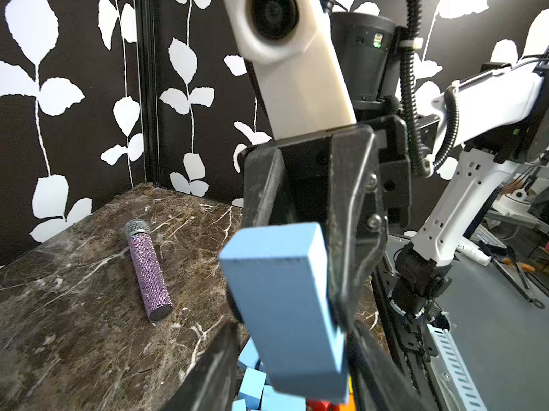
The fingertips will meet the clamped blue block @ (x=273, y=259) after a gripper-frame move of 0.005 m left, 0.046 m up and 0.013 m back.
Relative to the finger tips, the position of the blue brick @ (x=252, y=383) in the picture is lower.
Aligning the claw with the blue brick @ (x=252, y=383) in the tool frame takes 0.050 m left and 0.262 m down.
